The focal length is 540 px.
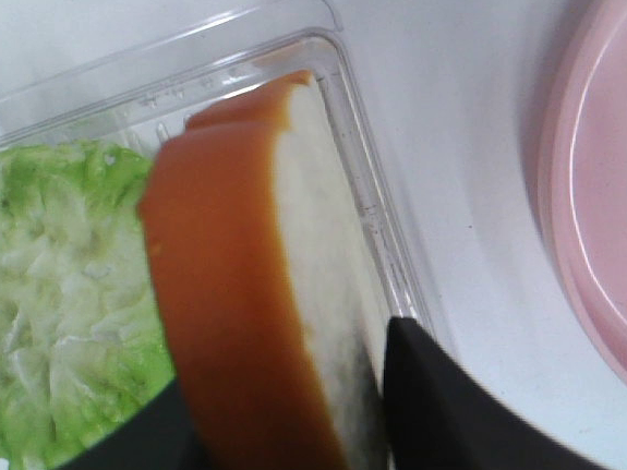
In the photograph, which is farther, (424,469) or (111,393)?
(111,393)

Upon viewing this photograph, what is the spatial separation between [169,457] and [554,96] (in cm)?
16.9

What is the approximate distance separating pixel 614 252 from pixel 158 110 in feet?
0.578

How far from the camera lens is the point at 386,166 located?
20.3 cm

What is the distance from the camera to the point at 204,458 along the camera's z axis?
74mm

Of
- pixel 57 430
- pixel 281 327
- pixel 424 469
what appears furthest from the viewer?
pixel 57 430

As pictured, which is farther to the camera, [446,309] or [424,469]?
[446,309]

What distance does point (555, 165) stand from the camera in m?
0.178

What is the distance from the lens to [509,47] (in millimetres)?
190

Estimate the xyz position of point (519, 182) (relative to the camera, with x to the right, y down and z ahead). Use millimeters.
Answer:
(78, -20, 203)

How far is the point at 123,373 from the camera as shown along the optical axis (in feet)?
0.696

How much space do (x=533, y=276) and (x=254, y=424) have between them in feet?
0.560

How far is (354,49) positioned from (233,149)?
13.5cm

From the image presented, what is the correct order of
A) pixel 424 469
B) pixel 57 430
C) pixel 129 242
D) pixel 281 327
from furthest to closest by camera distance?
pixel 129 242
pixel 57 430
pixel 424 469
pixel 281 327

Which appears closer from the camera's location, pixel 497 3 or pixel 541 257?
pixel 497 3

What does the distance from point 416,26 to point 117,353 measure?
165 millimetres

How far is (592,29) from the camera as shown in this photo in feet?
0.567

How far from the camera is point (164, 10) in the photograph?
0.190m

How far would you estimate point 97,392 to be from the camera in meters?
0.202

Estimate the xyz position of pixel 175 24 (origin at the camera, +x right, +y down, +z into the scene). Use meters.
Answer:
(-0.049, -0.075, 0.191)

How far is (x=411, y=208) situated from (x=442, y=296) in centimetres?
3.8

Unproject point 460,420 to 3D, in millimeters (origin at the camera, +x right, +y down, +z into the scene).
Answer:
(21, 26, 78)

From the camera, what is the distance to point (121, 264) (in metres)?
0.202
